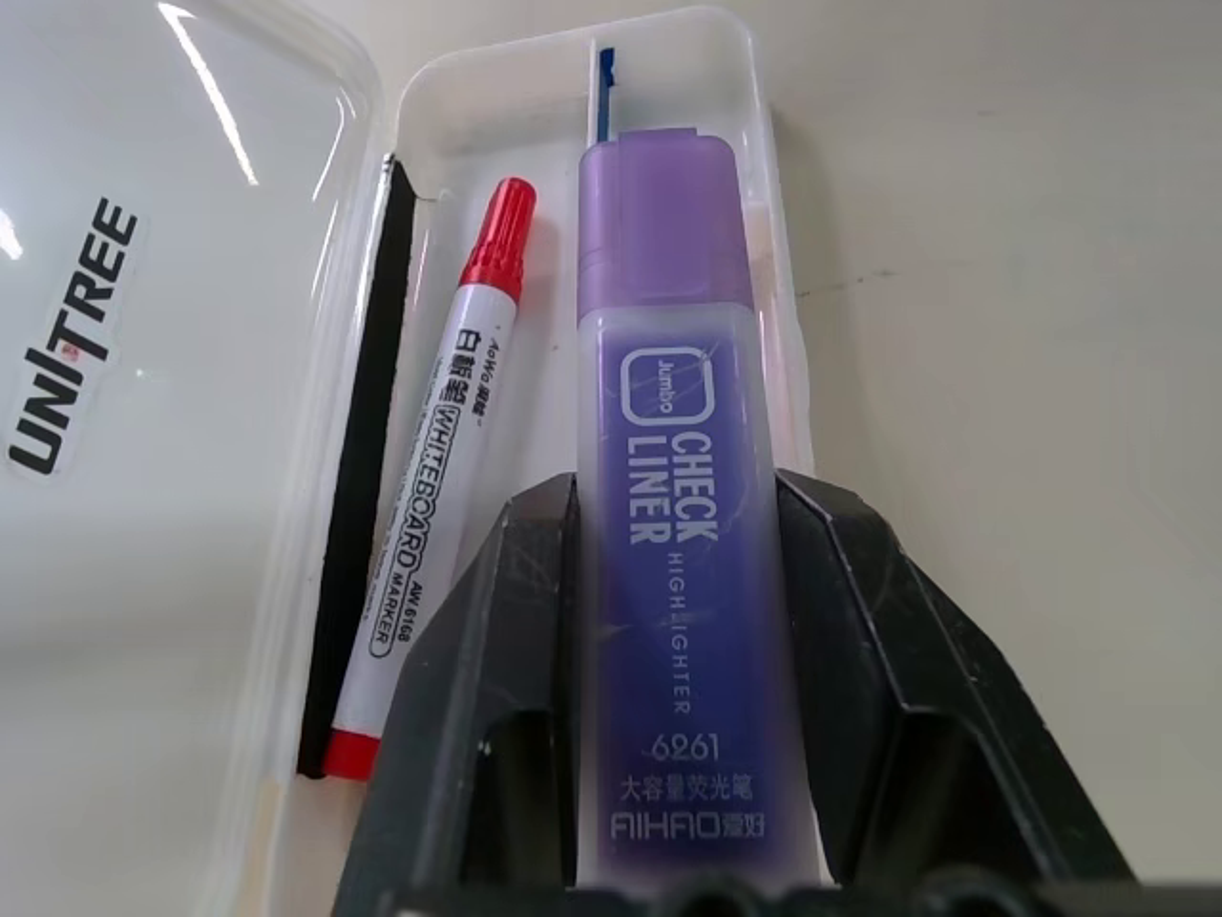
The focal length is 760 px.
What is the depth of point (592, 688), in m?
0.079
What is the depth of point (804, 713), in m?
0.077
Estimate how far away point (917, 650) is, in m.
0.063
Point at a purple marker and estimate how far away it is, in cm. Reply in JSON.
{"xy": [694, 772], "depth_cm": 7.5}
